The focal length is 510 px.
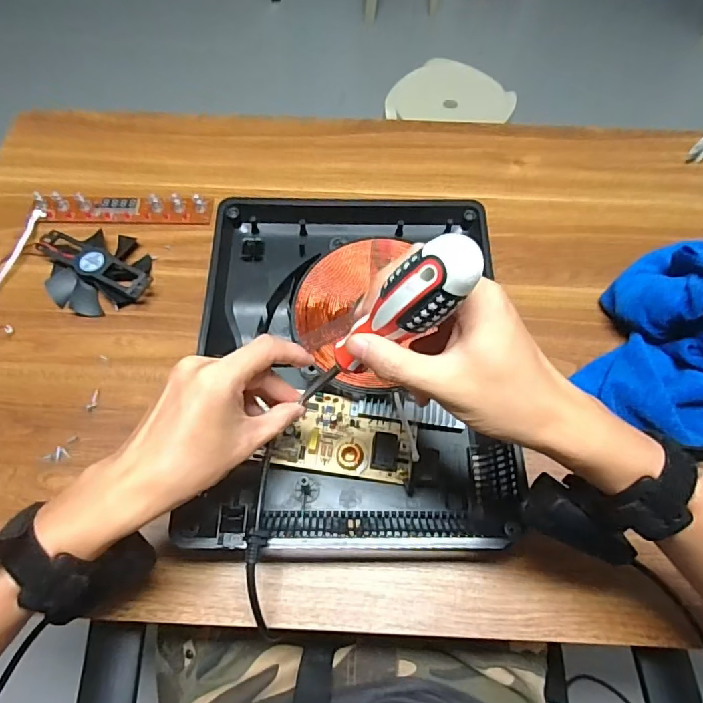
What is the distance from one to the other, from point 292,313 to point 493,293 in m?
0.237

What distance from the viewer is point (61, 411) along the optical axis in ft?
1.588

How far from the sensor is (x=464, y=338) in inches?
10.89

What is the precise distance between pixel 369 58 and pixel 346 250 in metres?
2.111

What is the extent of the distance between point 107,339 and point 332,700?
0.414 meters

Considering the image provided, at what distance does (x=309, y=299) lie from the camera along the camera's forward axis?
0.477 meters

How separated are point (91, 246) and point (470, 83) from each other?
0.935m

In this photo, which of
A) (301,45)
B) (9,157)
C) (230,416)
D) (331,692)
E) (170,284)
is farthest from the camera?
(301,45)

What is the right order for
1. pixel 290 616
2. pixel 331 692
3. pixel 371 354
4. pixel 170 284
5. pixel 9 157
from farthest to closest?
pixel 9 157, pixel 170 284, pixel 331 692, pixel 290 616, pixel 371 354

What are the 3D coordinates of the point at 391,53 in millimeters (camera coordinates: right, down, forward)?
(176, -1300, 2280)

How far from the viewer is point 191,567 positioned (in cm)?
41.8

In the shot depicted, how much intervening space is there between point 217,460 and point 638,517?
0.249 metres

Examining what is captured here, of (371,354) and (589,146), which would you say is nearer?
(371,354)

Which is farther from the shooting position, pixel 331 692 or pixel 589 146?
pixel 589 146

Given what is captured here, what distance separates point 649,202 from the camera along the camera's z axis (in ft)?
2.048

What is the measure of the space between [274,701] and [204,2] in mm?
2552

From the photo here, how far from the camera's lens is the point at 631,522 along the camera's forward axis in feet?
0.935

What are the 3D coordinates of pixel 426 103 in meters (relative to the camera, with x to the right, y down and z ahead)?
(0.165, -0.549, 1.154)

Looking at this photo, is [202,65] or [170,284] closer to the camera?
[170,284]

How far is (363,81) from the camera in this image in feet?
7.370

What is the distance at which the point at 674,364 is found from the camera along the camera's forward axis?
50.1 centimetres

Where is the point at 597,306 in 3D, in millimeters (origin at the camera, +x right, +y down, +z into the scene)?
(258, -47, 539)

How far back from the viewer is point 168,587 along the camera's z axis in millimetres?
410
